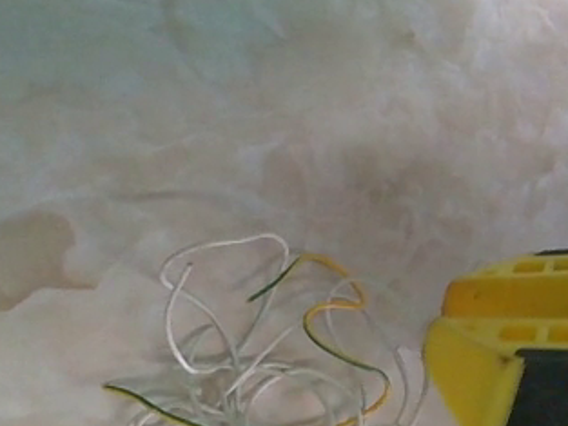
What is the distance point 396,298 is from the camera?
11.87 inches

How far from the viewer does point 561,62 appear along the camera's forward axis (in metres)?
0.439

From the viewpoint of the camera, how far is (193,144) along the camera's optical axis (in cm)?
25.8

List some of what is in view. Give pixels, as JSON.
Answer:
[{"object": "cables", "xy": [264, 385]}]

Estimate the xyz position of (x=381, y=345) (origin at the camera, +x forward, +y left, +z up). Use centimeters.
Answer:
(29.0, -3.9, -5.3)

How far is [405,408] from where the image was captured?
0.290m

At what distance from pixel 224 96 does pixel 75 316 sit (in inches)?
3.93

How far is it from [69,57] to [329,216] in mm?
117

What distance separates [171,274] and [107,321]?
0.027 metres

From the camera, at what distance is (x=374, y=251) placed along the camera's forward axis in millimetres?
300

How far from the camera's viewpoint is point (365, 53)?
327 mm

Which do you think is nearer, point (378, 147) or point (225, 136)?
point (225, 136)

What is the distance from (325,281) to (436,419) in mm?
77

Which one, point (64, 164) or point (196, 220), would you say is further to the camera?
point (196, 220)

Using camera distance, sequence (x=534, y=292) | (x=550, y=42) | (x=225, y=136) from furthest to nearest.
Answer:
(x=550, y=42), (x=225, y=136), (x=534, y=292)

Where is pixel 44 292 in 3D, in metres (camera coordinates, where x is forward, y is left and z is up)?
(0.215, 0.070, -0.023)

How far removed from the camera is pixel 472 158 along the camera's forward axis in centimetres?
35.8

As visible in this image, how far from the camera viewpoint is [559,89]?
428mm
